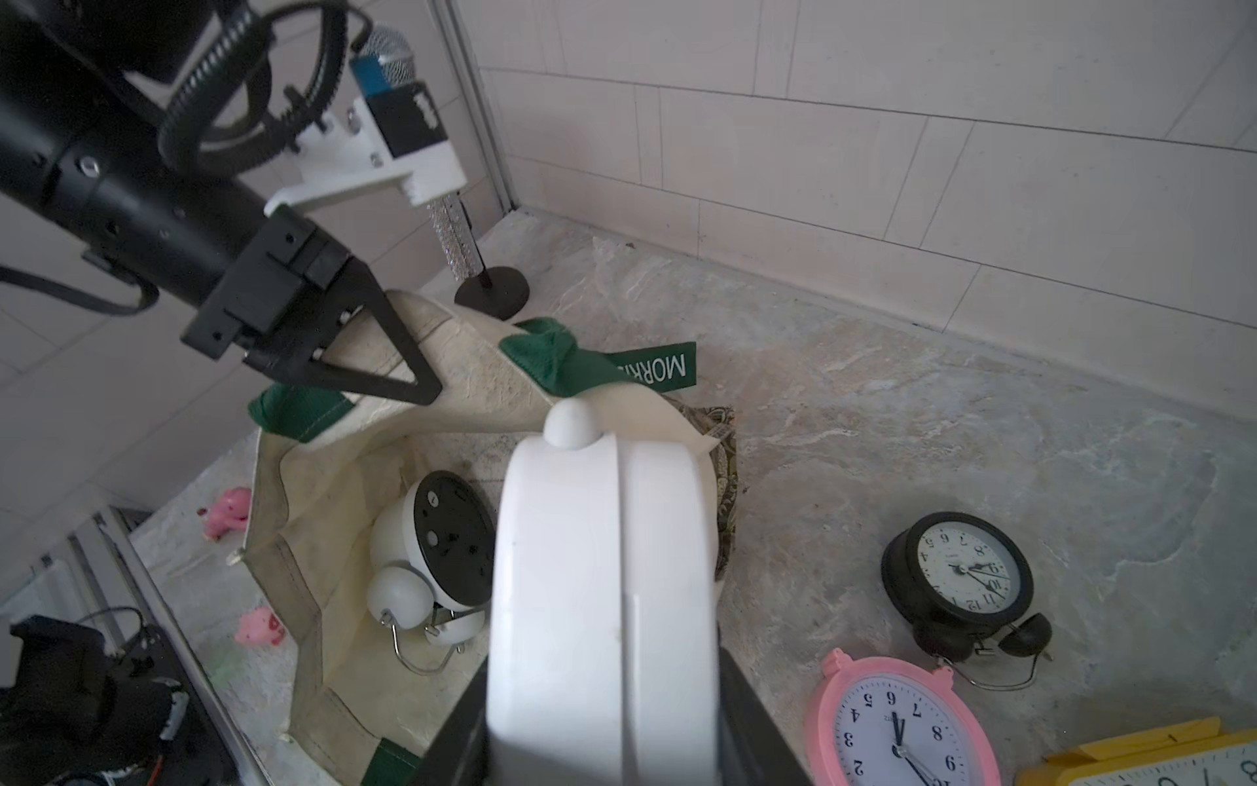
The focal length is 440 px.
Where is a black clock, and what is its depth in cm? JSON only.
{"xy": [958, 580], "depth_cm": 32.8}
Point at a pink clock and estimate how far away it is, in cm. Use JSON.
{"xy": [892, 729], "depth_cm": 30.2}
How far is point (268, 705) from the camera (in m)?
0.393
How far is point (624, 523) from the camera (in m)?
0.080
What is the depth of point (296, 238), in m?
0.178
